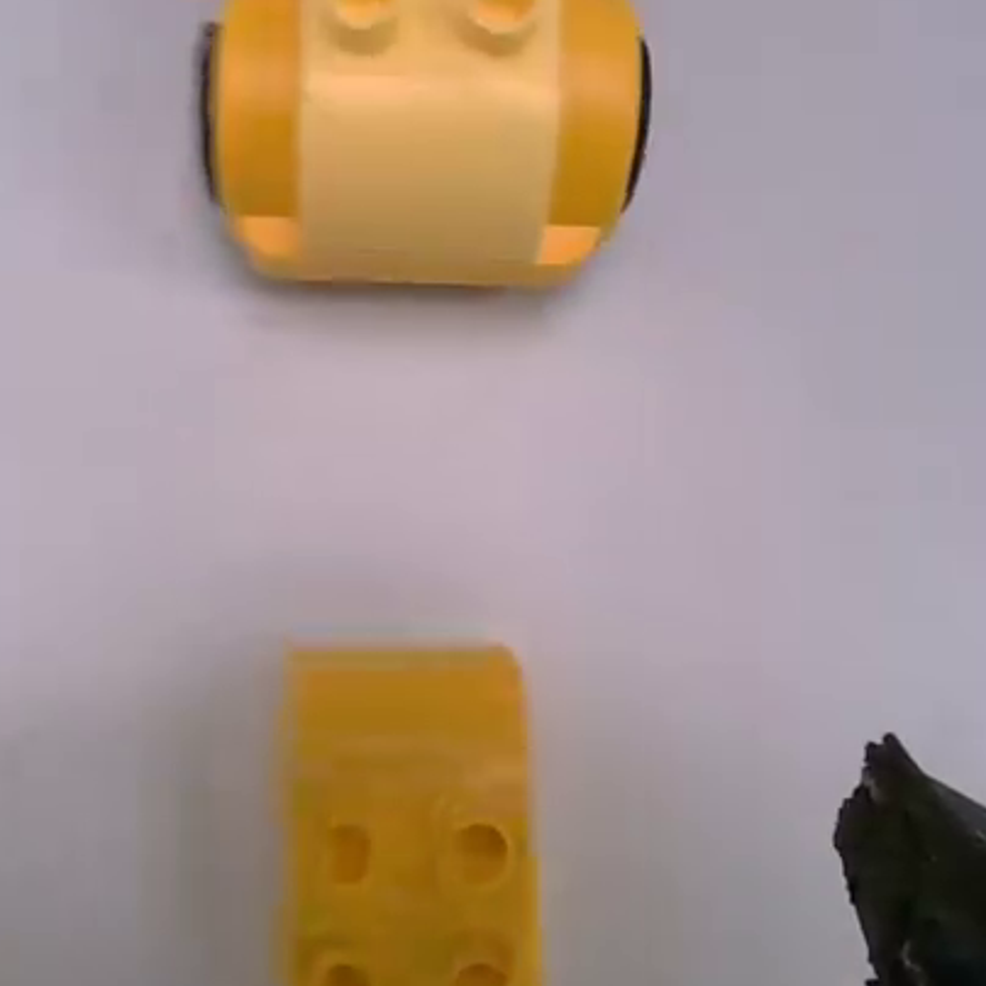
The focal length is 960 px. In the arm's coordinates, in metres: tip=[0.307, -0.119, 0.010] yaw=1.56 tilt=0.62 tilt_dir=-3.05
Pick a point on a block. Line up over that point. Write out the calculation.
Block: pixel (413, 857)
Spot straight below the gripper: (370, 786)
Error right in the image ≈ 0.005 m
Error up in the image ≈ -0.008 m
Image right, in the arm's axes = (cos(yaw), sin(yaw)) = (cos(1.56), sin(1.56)) = (0.011, 1.000)
Image up, in the arm's axes = (-sin(yaw), cos(yaw)) = (-1.000, 0.011)
Move = error right × image right + error up × image up = 0.005 × (0.011, 1.000) + (-0.008) × (-1.000, 0.011) = (0.008, 0.005) m
New position = tip + move = (0.307, -0.119) + (0.008, 0.005) = (0.315, -0.114) m
Length of the move = √(0.008² + 0.005²) = 0.009 m
Lined up before moving (within 0.02 m)? 0.009 < 0.02, so yes
